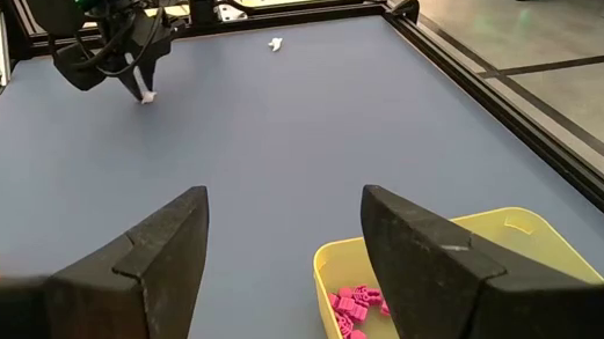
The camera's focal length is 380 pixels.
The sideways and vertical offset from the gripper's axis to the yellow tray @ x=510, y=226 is 8.0 in to the right and 4.6 in down.
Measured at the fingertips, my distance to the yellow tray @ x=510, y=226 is 11.4 in.
